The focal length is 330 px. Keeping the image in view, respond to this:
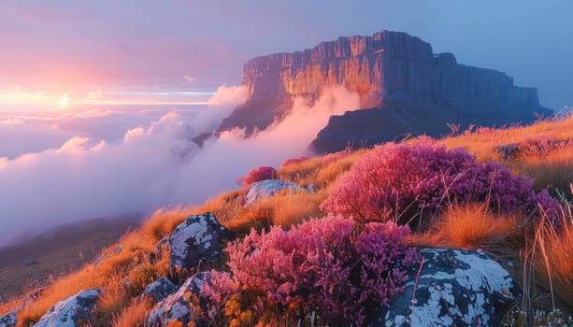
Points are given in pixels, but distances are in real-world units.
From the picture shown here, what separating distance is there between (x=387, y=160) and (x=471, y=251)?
5.93 feet

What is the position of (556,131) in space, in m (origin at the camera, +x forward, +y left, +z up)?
(10.90, -8.95, 1.07)

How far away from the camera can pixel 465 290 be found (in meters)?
2.49

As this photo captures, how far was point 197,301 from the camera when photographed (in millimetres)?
2957

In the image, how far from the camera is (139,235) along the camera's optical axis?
8.79 metres

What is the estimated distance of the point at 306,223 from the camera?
11.1 ft

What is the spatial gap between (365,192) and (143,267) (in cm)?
356

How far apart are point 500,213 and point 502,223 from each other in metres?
0.50

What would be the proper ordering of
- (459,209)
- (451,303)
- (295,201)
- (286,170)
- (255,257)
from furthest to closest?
(286,170) > (295,201) > (459,209) > (255,257) > (451,303)

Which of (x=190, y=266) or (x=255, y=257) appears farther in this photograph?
(x=190, y=266)

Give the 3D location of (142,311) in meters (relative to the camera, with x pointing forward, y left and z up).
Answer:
(3.48, 1.52, -1.57)

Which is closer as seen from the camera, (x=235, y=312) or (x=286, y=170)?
(x=235, y=312)

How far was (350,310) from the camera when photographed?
8.36 ft

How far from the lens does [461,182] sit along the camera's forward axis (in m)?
4.18

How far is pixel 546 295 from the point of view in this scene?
254 cm

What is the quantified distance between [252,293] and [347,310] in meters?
0.94

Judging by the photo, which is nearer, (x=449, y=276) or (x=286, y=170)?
(x=449, y=276)

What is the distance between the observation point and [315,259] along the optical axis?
2.64 metres

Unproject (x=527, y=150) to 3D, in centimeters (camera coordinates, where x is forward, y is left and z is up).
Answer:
(777, -569, 30)

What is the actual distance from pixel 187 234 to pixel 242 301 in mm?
2601

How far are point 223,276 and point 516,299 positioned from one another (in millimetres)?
2437

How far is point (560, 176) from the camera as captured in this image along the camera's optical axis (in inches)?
209

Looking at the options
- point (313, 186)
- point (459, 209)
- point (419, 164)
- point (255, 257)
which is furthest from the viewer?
point (313, 186)
